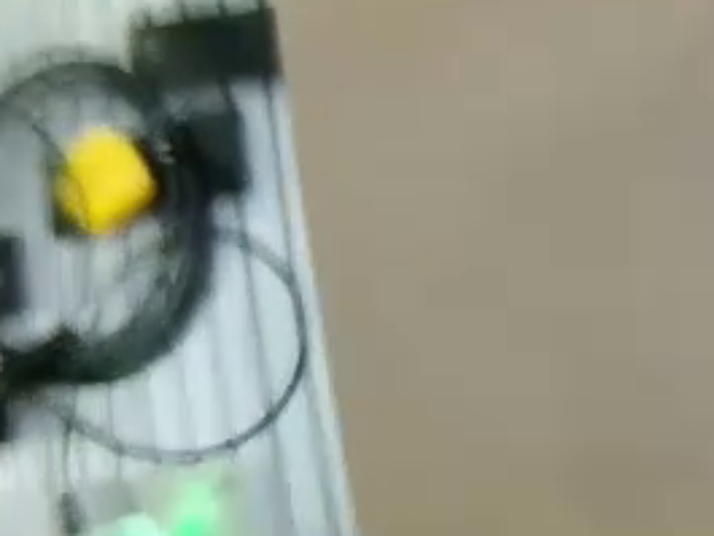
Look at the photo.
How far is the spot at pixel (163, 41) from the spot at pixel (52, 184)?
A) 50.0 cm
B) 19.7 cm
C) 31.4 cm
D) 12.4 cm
D
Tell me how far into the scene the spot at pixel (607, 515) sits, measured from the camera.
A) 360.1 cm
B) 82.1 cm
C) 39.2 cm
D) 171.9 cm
C
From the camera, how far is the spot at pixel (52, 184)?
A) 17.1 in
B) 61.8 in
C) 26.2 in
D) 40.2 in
C
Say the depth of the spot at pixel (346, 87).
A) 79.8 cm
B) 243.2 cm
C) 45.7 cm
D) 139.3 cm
C
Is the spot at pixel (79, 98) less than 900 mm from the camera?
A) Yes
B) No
A
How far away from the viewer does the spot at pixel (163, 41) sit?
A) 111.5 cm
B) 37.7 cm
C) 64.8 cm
C
